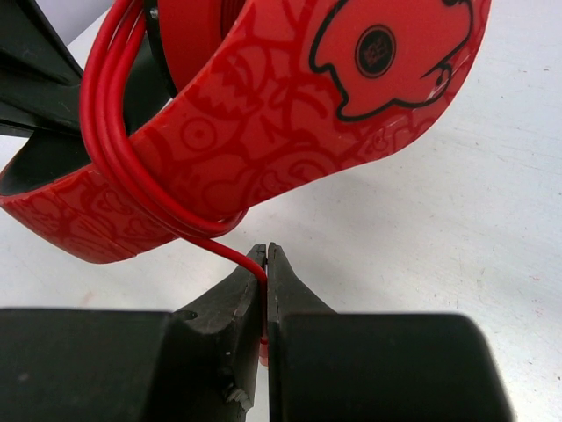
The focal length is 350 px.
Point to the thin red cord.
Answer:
(230, 251)

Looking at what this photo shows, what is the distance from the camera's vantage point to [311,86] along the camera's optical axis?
0.07 metres

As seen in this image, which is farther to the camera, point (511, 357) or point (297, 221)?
point (297, 221)

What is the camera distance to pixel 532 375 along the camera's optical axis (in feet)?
0.64

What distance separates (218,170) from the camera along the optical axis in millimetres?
79

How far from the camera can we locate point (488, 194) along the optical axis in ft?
0.83

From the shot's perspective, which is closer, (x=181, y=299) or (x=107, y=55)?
(x=107, y=55)

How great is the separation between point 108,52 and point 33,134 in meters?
0.11

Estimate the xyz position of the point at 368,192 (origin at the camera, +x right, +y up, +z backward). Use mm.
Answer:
(71, 19, -280)

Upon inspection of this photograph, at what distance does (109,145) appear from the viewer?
73 millimetres

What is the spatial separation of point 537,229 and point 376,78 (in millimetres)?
222

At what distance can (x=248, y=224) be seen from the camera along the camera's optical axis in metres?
0.30

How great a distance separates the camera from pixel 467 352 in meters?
0.03

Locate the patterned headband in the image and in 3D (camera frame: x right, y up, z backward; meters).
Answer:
(262, 114), at (-0.004, 0.022, -0.073)

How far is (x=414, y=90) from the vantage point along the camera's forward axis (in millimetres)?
81

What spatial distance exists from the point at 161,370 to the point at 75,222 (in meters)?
0.08

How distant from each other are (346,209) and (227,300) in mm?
205

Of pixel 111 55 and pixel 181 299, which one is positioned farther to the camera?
pixel 181 299

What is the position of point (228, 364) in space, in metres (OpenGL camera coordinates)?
(-0.008, -0.021, -0.050)
